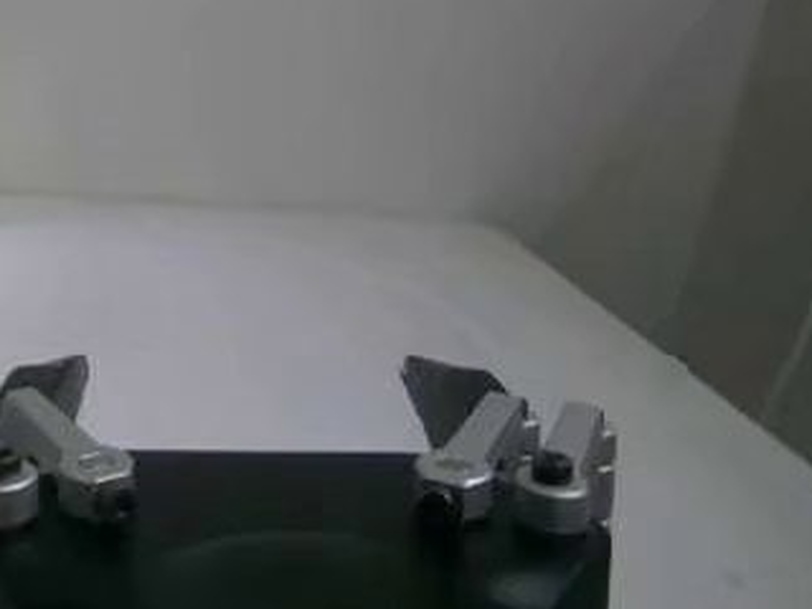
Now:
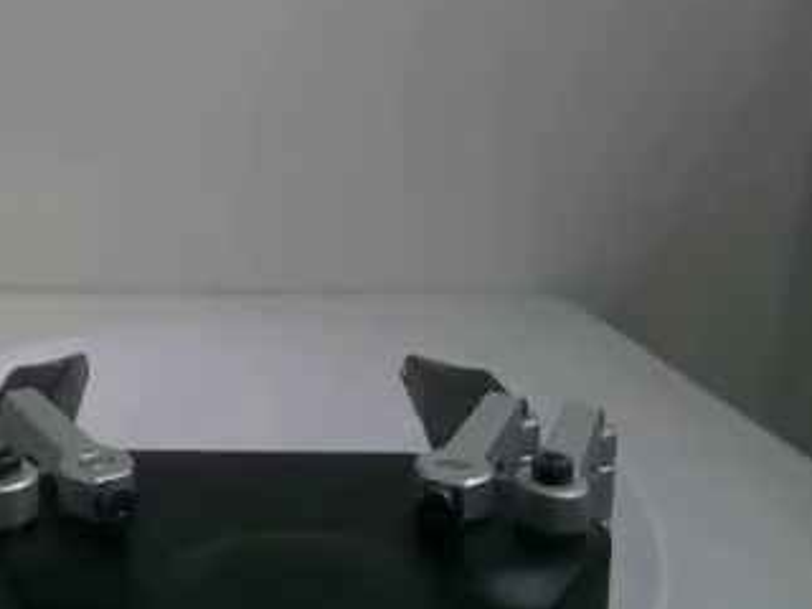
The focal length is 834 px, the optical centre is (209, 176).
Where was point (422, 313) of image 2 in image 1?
[351, 229]
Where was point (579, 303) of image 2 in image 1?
[504, 229]
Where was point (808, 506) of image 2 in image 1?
[675, 411]
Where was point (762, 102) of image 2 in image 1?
[695, 44]
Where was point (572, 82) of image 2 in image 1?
[513, 12]
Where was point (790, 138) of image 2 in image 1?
[718, 81]
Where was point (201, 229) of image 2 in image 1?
[141, 137]
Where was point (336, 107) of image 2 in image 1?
[280, 23]
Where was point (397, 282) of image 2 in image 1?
[330, 200]
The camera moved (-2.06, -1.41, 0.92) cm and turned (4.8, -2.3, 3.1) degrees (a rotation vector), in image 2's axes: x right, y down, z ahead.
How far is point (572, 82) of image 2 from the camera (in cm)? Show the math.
In image 1: (513, 12)
Lens distortion: small
Without the rotation = (513, 12) rotated by (-4.8, 2.3, -3.1) degrees = (540, 65)
Disparity in x = 540 - 572 = -32 px
Pixels from centre = 540 - 209 = 331 px
Depth = (focal length * move right - pixels from centre * move ahead) / disparity = (834 * (-2.06) - 331 * 0.92) / (-32) = (-1718.04 - 304.52) / (-32) = -2022.56 / (-32) = 63.2 cm
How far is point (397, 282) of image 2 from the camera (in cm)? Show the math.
In image 1: (330, 200)
Lens distortion: small
Without the rotation = (330, 200) rotated by (-4.8, 2.3, -3.1) degrees = (368, 263)
Disparity in x = 368 - 397 = -29 px
Pixels from centre = 368 - 209 = 159 px
Depth = (focal length * move right - pixels from centre * move ahead) / disparity = (834 * (-2.06) - 159 * 0.92) / (-29) = (-1718.04 - 146.28) / (-29) = -1864.32 / (-29) = 64.3 cm
